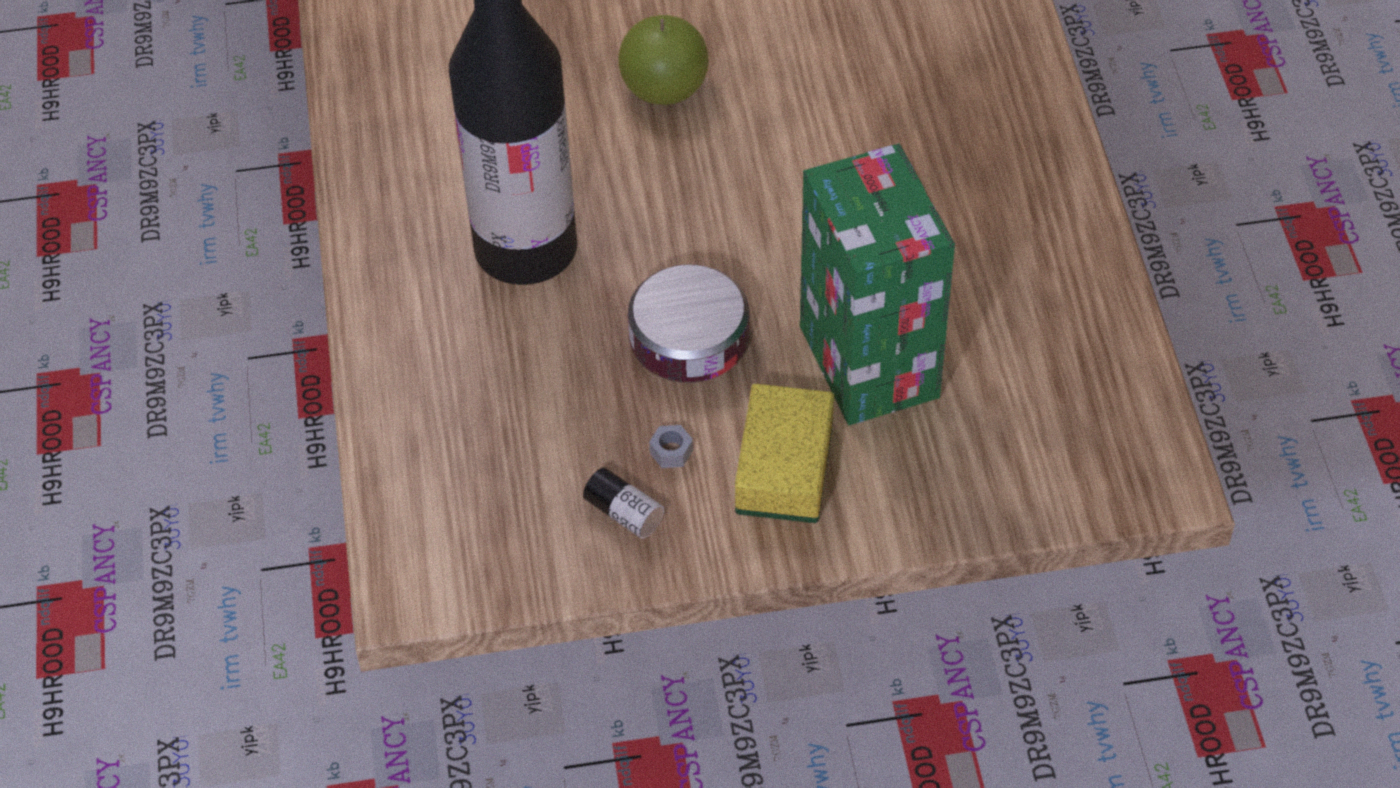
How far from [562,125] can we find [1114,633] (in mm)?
894

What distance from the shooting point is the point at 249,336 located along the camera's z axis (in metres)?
2.569

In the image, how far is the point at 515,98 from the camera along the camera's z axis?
5.410 feet

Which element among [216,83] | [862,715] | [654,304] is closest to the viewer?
[654,304]

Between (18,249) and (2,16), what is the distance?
35.8 cm

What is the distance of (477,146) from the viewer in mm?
1691

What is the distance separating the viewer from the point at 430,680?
7.612 feet

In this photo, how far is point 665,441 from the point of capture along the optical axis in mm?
1710

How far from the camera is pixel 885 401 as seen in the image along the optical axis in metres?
1.711

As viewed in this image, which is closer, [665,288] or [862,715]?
[665,288]

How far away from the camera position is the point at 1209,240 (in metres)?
2.623

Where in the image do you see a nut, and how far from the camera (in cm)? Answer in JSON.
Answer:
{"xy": [671, 437], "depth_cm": 170.9}

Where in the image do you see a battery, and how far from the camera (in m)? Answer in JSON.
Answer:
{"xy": [623, 502], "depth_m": 1.654}

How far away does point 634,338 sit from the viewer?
1736 mm

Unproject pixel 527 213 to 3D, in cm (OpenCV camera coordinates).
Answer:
(-12.0, -12.6, 173.8)

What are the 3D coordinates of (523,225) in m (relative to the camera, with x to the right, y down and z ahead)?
(-0.124, -0.118, 1.748)

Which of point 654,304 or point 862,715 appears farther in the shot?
point 862,715

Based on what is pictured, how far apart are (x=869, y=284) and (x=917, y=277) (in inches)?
1.36

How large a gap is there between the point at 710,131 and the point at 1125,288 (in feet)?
1.103
